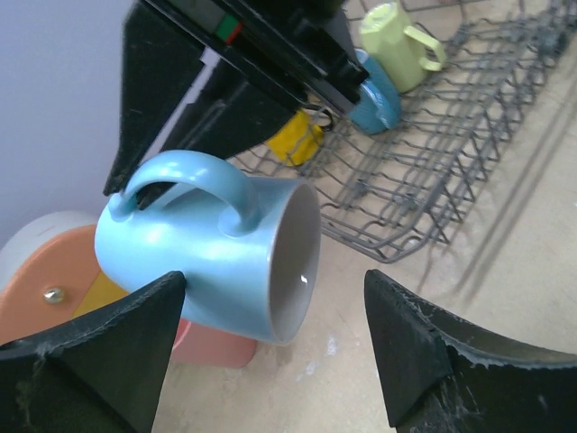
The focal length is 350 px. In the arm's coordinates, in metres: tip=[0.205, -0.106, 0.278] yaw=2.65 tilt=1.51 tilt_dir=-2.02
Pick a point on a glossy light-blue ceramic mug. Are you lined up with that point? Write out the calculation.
Glossy light-blue ceramic mug: pixel (241, 234)
Going straight down, the gripper lands at: (273, 278)
Offset right in the image ~ 0.004 m
Offset up in the image ~ 0.005 m
Image right, in the arm's axes = (cos(yaw), sin(yaw)) = (cos(2.65), sin(2.65)) = (-0.882, 0.472)
Image up, in the arm's axes = (-sin(yaw), cos(yaw)) = (-0.472, -0.882)
Move = offset right * image right + offset up * image up = 0.004 * (-0.882, 0.472) + 0.005 * (-0.472, -0.882) = (-0.006, -0.003) m
New position = tip + move = (0.205, -0.106) + (-0.006, -0.003) = (0.199, -0.109) m
Distance to move = sqrt((-0.006)**2 + (-0.003)**2) = 0.007 m
Lined up (within 0.02 m)? 0.007 < 0.02, so yes
